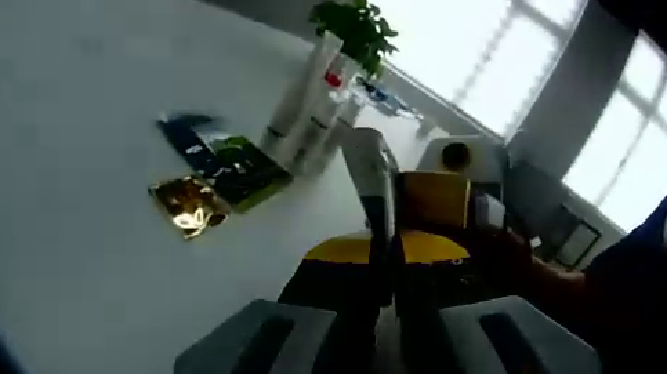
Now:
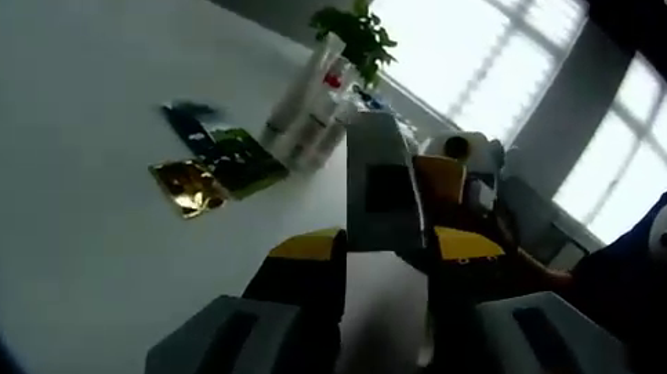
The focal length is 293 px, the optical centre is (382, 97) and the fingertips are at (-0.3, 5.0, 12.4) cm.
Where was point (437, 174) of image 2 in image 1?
[432, 194]
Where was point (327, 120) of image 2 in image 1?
[329, 122]
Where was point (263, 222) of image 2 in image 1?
[271, 233]
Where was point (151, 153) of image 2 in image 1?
[148, 172]
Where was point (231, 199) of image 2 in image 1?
[233, 213]
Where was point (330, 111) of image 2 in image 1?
[332, 112]
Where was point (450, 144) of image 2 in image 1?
[449, 152]
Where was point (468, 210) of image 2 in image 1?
[475, 231]
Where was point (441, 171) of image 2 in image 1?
[438, 189]
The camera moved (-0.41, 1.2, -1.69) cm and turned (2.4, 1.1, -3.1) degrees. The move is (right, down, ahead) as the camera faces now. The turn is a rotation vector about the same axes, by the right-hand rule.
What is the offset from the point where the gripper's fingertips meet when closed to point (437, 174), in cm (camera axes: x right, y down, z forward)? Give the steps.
Match in image 1: (432, 194)
Lens distortion: small
With the camera's turn undone = (432, 194) rotated by (-2.4, -1.1, 3.1) degrees = (421, 210)
Disparity in y = 210 - 174 = 36 px
Pixels from centre = 210 - 97 = 113 px
Depth = (focal length * move down - pixels from centre * move ahead) / disparity = (293 * 1.2 - 113 * (-1.69)) / 36 = (351.6 - (-190.97)) / 36 = 542.57 / 36 = 15.1 cm
Right of the camera = (x - centre x) * depth / focal length = (437 - 382) * 15.1 / 293 = 2.8 cm
Down from the camera = (y - centre y) * depth / focal length = (174 - 97) * 15.1 / 293 = 4.0 cm
From the fingertips = (right, down, depth) - fingertips = (2.8, 4.0, 15.1) - (-0.3, 5.0, 12.4) = (3.1, -1.0, 2.7) cm
Would closing now pinch that exact spot? no
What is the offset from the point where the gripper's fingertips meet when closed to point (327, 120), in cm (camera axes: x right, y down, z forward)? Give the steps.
Match in image 1: (329, 122)
Lens distortion: small
With the camera's turn undone = (329, 122) rotated by (-2.4, -1.1, 3.1) degrees = (321, 131)
Disparity in y = 131 - 120 = 11 px
Pixels from centre = 131 - 97 = 34 px
Depth = (focal length * move down - pixels from centre * move ahead) / disparity = (293 * 1.2 - 34 * (-1.69)) / 11 = (351.6 - (-57.46)) / 11 = 409.06 / 11 = 37.2 cm
Right of the camera ≈ -7.0 cm
Down from the camera ≈ 3.1 cm
From the fingertips = (right, down, depth) - fingertips = (-7.0, 3.1, 37.2) - (-0.3, 5.0, 12.4) = (-6.7, -1.9, 24.8) cm
Would closing now pinch that exact spot? no
